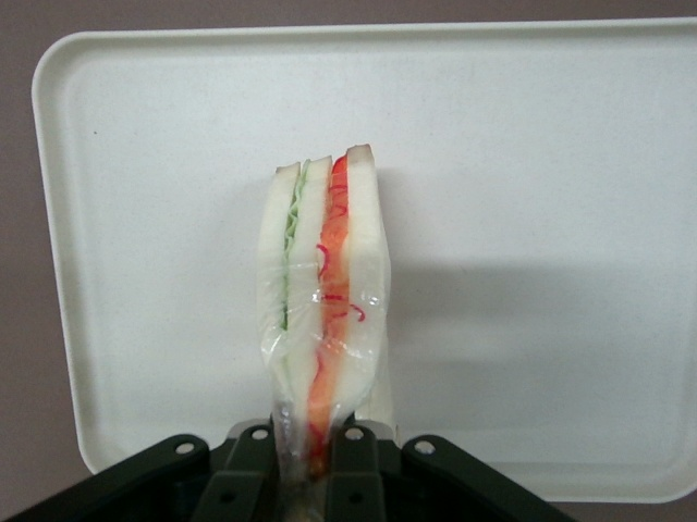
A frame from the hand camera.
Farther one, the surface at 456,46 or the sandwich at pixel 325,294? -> The surface at 456,46
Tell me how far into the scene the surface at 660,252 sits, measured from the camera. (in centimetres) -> 23.3 cm
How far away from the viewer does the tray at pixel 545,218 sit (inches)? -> 9.1 in
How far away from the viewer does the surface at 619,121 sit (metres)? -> 0.222 m
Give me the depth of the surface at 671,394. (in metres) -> 0.247 m
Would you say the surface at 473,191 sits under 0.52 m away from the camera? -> Yep
